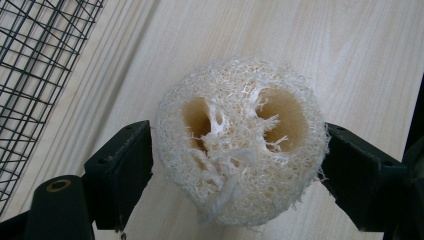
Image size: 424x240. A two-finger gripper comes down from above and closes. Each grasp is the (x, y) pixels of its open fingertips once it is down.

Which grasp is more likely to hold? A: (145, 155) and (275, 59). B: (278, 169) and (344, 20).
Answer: A

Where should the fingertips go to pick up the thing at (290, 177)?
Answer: [[203, 51], [266, 225]]

